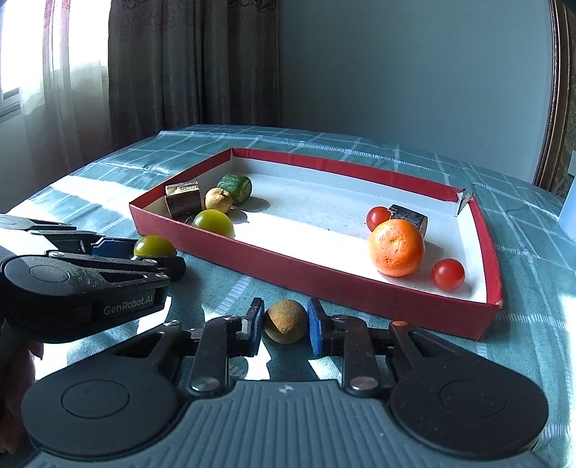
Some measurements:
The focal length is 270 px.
Q: how far apart the tray at (x=378, y=288) and the brown longan at (x=284, y=321)
A: 2.4 inches
Q: Does the brown longan at (x=284, y=321) lie beyond 2 inches of the camera? Yes or no?
A: yes
Q: If I'm looking through this camera, how far away is the tray at (x=378, y=288)?
A: 6.0 inches
Q: distance the surface at (x=452, y=223) and the surface at (x=138, y=107)
A: 40.9 inches
Q: What distance is the surface at (x=138, y=107) from the camera at?
A: 32.4 inches
